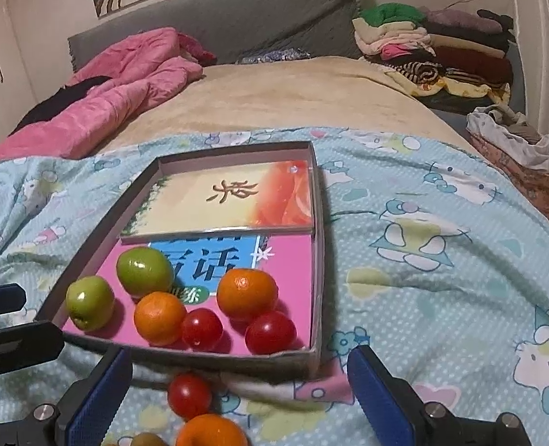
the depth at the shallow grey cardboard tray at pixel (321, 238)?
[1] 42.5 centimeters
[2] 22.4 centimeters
2
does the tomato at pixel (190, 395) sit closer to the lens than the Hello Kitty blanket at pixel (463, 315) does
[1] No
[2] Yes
2
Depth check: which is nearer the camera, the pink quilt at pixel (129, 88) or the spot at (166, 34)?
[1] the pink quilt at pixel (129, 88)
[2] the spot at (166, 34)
1
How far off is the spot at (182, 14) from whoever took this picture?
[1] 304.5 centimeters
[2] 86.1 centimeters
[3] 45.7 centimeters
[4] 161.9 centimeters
4
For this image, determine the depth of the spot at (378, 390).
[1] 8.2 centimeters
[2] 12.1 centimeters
1
